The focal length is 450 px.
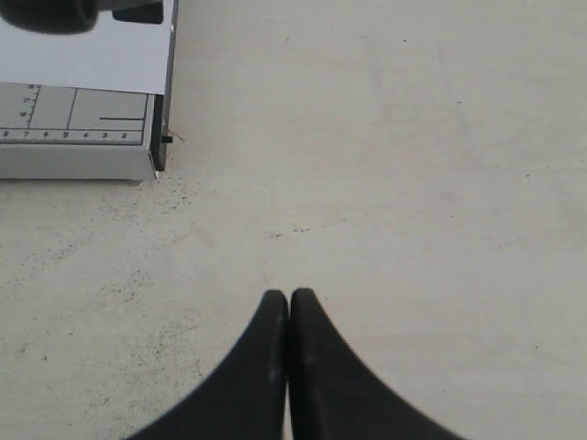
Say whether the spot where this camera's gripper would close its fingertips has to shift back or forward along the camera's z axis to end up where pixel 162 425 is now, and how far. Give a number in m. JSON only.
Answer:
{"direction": "back", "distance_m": 0.059}

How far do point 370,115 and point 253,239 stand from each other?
0.13m

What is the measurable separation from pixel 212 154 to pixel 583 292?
243 mm

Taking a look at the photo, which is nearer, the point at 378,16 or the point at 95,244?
the point at 95,244

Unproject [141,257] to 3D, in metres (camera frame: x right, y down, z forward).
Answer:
(-0.085, 0.032, 0.258)

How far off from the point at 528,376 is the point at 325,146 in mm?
180

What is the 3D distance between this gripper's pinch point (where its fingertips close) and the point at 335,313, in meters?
0.14

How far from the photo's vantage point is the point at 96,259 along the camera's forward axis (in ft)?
0.83

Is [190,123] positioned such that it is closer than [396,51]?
Yes

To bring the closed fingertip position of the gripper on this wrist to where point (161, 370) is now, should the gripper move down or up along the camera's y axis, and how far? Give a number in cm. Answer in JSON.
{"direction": "down", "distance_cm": 5.4}

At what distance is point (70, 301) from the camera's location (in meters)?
0.24

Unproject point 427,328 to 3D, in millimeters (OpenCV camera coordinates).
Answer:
(76, 71, 252)

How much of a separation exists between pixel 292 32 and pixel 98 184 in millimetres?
192

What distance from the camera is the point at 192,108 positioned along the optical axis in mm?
315

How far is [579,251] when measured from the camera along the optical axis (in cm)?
28.6

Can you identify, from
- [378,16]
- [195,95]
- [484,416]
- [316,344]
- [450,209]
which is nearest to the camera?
[316,344]

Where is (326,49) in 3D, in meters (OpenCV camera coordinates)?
(0.027, -0.120, 0.358)

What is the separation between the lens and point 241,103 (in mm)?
321

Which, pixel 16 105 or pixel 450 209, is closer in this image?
pixel 16 105

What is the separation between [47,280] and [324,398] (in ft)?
0.73

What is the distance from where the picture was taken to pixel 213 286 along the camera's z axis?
0.830 ft

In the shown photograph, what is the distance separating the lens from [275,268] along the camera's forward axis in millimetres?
261

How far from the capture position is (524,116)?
0.34 meters

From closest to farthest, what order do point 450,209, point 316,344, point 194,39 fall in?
point 316,344
point 450,209
point 194,39

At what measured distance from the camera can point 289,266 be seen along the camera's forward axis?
0.862 ft

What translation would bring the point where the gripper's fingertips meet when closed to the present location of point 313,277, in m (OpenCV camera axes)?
(0.013, 0.012, 0.141)

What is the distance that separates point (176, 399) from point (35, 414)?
0.07m
